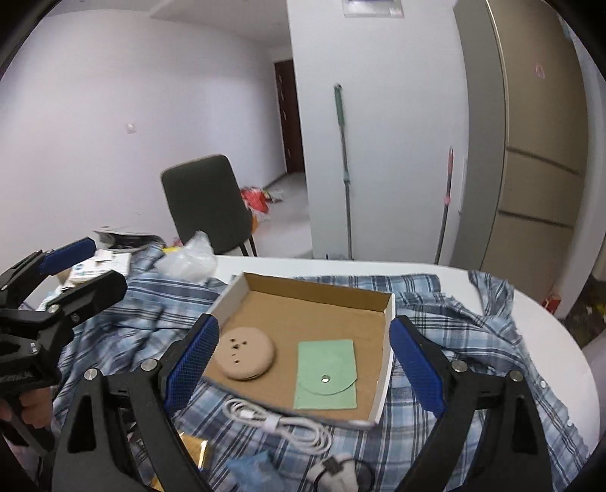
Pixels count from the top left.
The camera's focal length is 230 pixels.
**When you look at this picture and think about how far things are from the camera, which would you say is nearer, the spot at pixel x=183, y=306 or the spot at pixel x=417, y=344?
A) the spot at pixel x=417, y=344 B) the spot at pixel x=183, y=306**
A

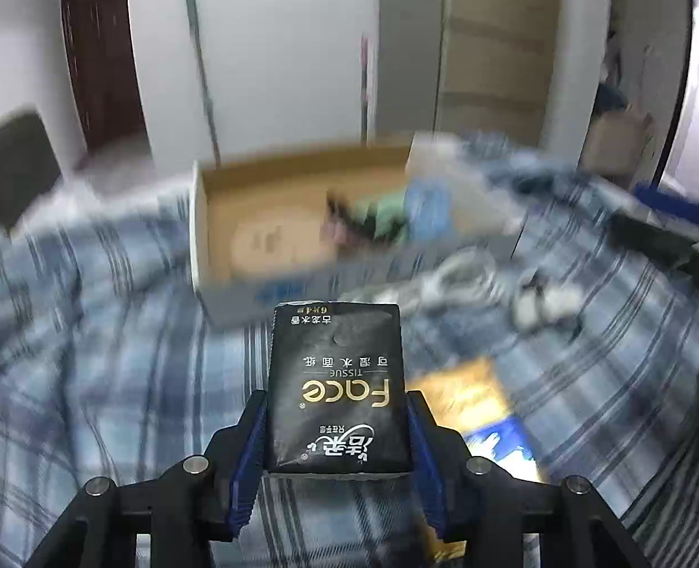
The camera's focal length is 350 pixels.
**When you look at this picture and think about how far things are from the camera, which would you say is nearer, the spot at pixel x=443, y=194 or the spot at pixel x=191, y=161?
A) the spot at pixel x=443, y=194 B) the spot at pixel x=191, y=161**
A

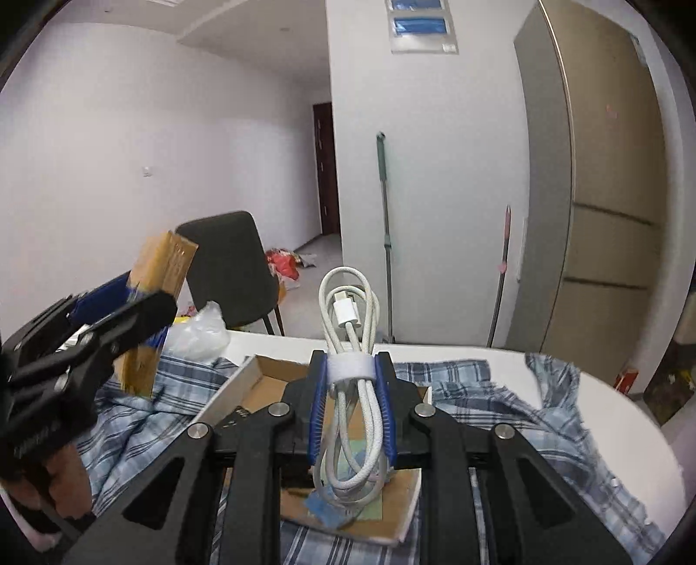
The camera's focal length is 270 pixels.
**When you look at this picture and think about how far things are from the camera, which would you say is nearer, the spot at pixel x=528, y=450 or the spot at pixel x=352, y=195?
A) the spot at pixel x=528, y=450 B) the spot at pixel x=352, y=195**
A

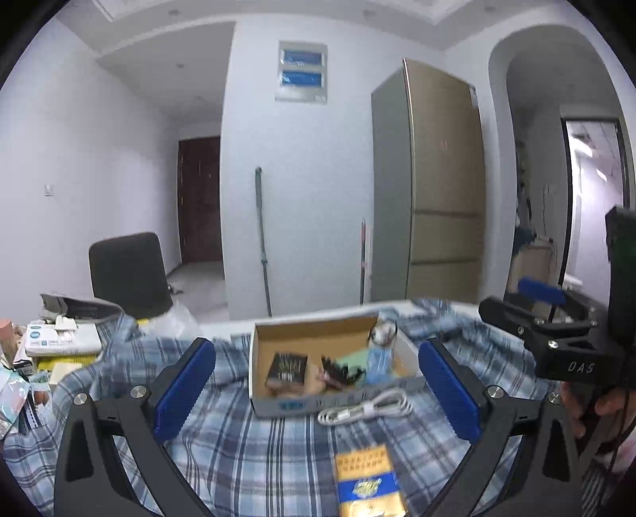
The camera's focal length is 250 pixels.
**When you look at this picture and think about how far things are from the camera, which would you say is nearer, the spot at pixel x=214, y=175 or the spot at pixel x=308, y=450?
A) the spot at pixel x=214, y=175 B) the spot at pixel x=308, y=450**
B

